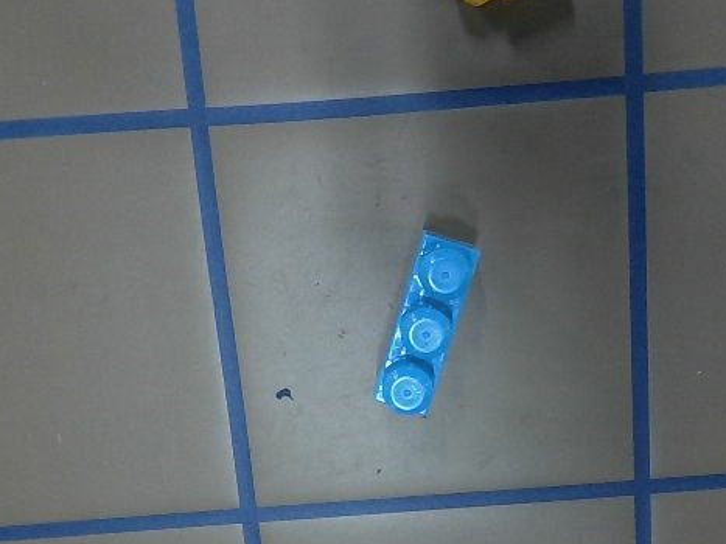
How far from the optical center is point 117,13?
40.6cm

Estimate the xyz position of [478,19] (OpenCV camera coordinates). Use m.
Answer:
(0.062, -0.136, 0.395)

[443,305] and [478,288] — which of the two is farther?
[478,288]

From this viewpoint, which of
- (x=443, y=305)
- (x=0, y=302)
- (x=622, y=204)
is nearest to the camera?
(x=443, y=305)

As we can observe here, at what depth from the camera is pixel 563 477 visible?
0.426 m

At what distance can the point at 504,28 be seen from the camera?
1.294ft

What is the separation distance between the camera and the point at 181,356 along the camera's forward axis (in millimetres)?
430

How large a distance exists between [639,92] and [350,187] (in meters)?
0.168

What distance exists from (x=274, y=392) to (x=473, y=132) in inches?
7.46

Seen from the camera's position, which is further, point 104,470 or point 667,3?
point 104,470

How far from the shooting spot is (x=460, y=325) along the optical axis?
41.8 centimetres

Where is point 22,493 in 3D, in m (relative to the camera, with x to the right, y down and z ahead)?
(-0.207, 0.135, 0.447)

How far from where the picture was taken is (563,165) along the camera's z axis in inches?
15.82

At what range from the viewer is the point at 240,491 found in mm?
440

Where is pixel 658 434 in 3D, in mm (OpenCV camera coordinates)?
(178, 98, 419)

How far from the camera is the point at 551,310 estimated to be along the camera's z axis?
1.354 ft

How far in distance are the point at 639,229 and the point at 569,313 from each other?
6.2 centimetres

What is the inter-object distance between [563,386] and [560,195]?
113mm

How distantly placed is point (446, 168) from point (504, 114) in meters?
0.043

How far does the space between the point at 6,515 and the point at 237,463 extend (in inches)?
5.74

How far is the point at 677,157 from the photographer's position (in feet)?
1.304

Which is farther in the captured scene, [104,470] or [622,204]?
[104,470]

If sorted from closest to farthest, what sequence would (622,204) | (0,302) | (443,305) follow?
(443,305)
(622,204)
(0,302)
